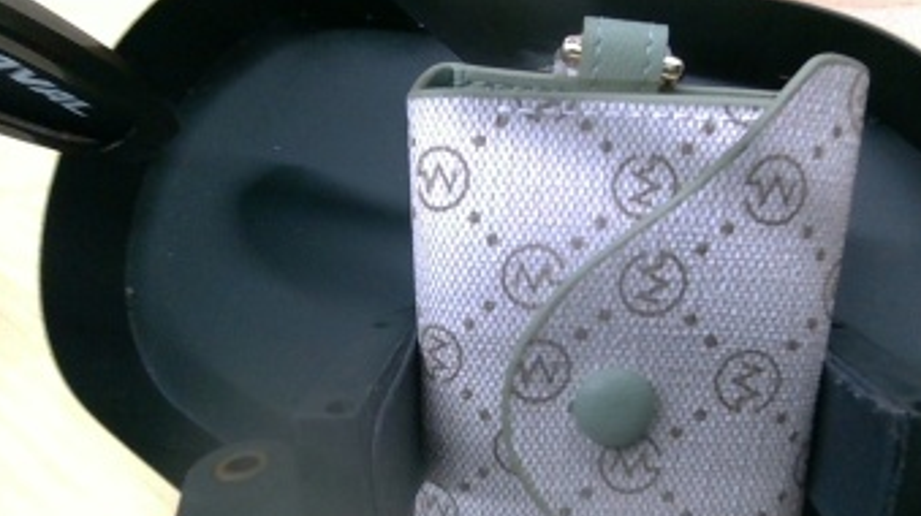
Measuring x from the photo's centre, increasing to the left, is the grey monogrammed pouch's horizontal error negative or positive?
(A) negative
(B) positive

A

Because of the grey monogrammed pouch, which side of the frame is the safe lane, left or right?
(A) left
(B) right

A

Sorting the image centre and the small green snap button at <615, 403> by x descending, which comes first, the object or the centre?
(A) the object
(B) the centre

A

